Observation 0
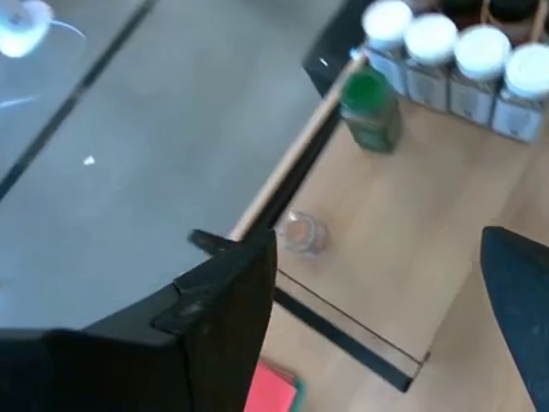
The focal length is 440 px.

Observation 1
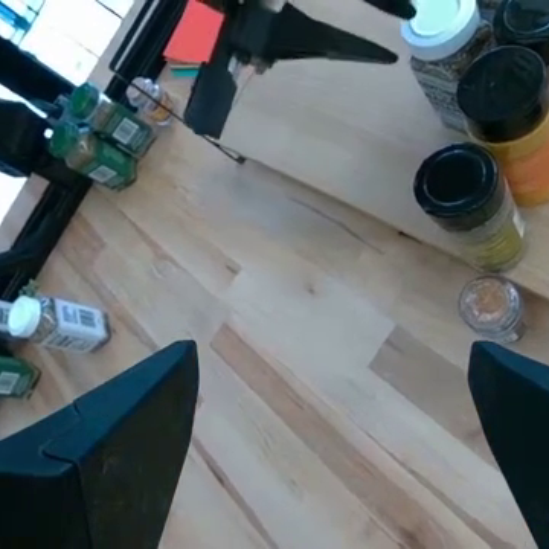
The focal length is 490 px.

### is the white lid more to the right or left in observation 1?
right

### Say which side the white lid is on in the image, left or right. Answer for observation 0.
right

